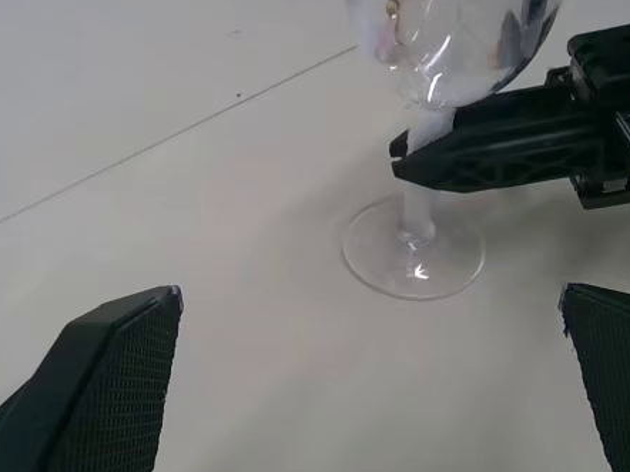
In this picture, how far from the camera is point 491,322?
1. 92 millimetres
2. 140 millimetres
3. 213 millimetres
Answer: 3.
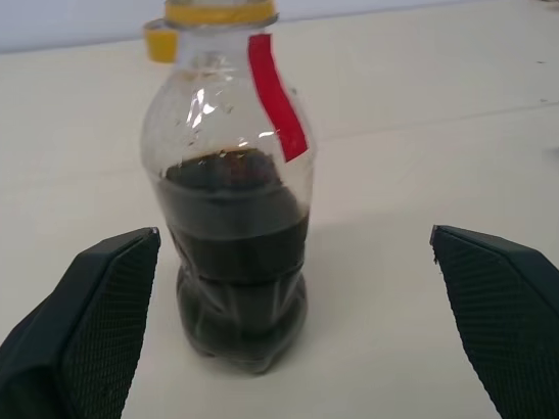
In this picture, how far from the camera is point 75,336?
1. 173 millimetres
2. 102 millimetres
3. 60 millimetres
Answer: 3.
